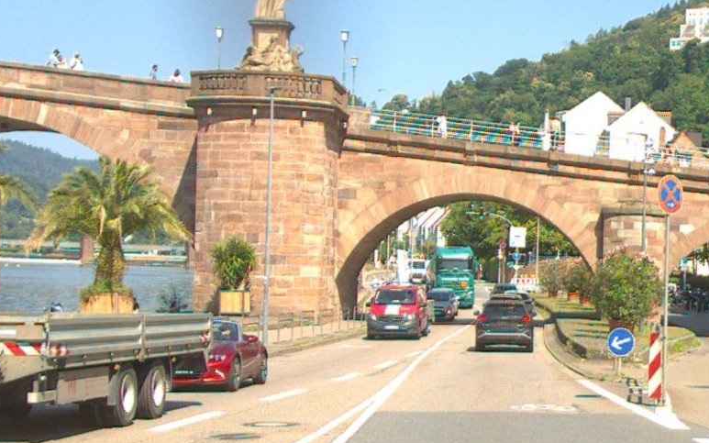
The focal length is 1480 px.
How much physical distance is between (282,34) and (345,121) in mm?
4838

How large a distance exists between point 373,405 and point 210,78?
40477 mm

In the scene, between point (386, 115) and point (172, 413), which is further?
point (386, 115)

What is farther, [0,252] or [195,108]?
[195,108]

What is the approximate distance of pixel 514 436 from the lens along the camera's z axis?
677 inches

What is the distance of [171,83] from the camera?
220 ft

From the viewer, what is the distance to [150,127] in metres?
66.9

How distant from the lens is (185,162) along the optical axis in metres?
66.7

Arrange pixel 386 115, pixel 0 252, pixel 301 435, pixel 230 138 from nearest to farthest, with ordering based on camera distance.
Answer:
pixel 0 252 → pixel 301 435 → pixel 230 138 → pixel 386 115

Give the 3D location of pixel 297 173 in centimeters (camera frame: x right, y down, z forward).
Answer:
(-226, -183, 6120)

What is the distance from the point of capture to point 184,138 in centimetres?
6663

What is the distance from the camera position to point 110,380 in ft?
60.2

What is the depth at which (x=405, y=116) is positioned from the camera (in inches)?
2570

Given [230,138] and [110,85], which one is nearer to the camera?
[230,138]

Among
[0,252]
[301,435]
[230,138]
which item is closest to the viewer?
[0,252]

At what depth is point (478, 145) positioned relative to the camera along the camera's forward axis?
6476 centimetres

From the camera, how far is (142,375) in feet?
65.8

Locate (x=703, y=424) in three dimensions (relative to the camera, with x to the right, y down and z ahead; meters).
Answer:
(4.61, 2.55, 19.20)

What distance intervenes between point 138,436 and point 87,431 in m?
1.13

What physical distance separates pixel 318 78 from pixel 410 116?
19.3ft

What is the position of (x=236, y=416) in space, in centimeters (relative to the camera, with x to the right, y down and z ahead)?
(-162, 255, 2050)

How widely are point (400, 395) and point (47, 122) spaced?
45192 mm

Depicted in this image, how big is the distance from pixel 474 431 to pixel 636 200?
153 feet
